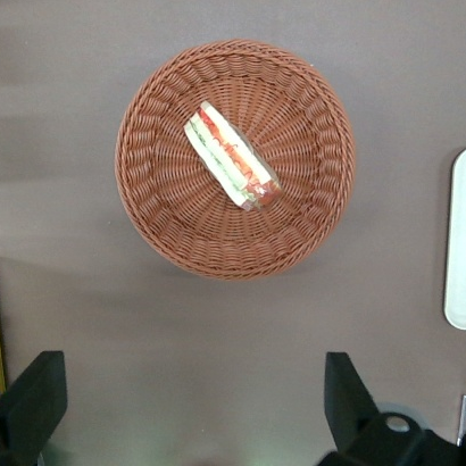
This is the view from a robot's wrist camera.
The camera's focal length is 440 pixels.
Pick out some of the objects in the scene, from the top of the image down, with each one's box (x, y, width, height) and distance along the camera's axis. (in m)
- brown wicker basket: [116, 40, 239, 240]; 0.565 m
- packaged bread: [184, 101, 98, 109]; 0.477 m

